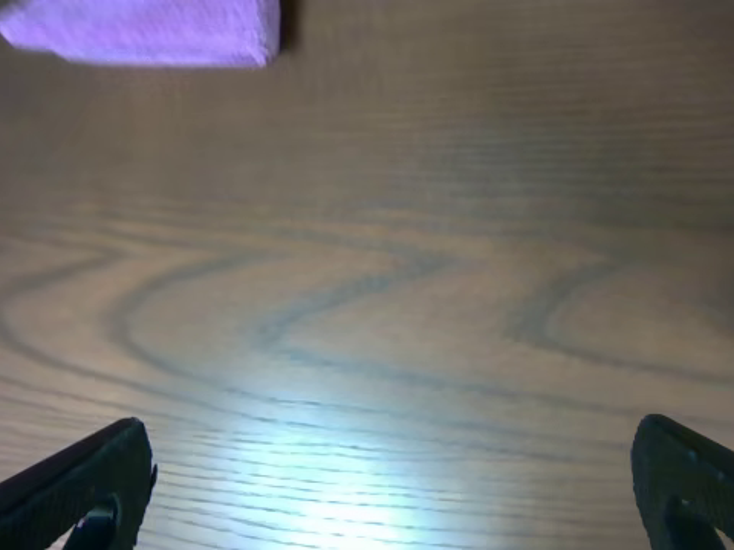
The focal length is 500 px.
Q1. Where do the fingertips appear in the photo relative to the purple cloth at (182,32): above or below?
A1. below

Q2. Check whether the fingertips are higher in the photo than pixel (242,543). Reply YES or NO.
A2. YES

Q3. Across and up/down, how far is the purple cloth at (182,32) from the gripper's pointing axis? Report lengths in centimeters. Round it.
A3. 12 centimeters to the left, then 8 centimeters up

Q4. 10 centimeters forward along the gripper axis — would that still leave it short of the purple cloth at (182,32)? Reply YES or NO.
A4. YES

